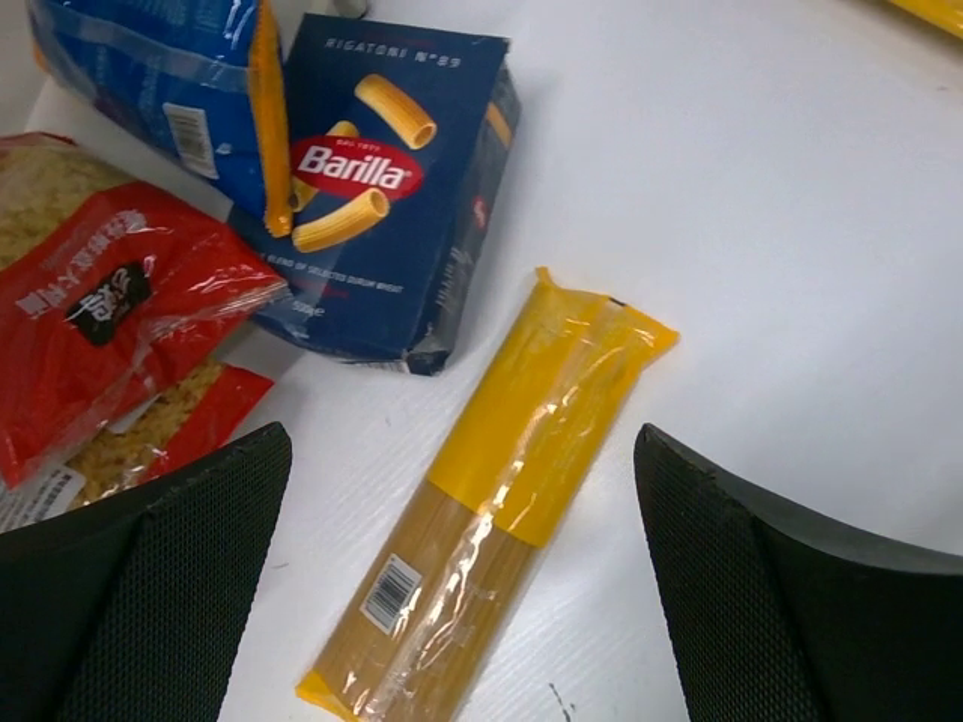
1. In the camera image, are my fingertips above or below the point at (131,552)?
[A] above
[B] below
[A]
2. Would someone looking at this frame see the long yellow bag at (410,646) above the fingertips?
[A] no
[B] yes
[A]
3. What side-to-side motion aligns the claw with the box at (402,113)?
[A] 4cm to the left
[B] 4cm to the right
[A]
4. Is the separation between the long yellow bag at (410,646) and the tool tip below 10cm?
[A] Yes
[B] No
[B]
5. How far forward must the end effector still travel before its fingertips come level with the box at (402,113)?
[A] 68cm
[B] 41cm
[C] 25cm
[C]
